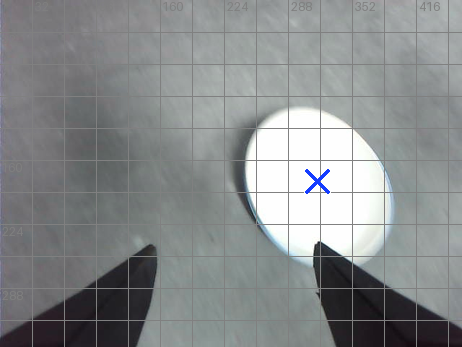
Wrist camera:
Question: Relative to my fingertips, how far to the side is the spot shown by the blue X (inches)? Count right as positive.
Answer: 4.2

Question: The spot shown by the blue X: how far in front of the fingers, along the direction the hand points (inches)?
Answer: 11.8

